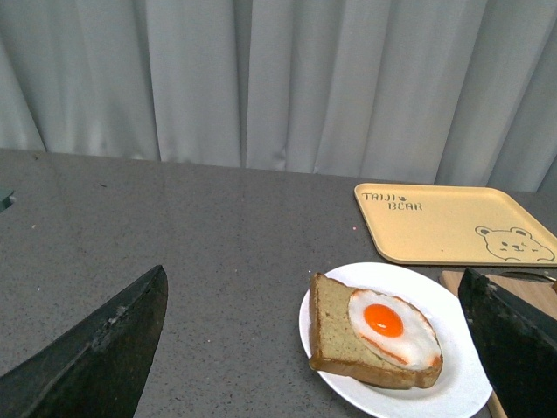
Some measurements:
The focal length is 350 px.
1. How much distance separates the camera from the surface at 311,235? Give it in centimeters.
It's roughly 56.1 cm from the lens.
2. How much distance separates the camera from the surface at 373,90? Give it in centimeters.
It's roughly 63.5 cm from the lens.
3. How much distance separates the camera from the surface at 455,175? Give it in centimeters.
It's roughly 72.9 cm from the lens.
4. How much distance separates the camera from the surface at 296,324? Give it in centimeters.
It's roughly 40.6 cm from the lens.
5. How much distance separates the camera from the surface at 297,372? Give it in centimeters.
It's roughly 35.4 cm from the lens.
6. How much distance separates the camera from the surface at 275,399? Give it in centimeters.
It's roughly 32.9 cm from the lens.
